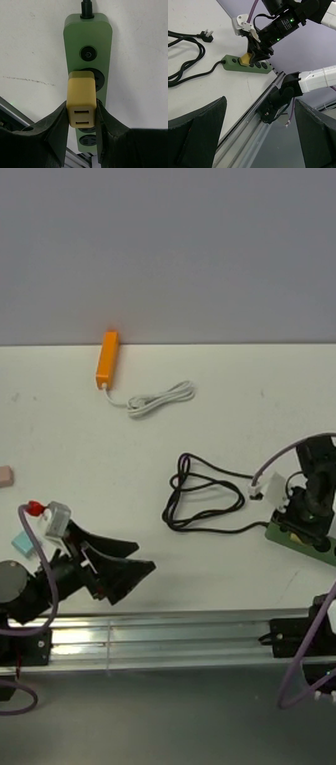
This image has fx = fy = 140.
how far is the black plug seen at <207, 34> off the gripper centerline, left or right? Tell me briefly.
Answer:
I'd say 0.193 m to the left.
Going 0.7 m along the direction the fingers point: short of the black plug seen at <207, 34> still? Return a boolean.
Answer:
false
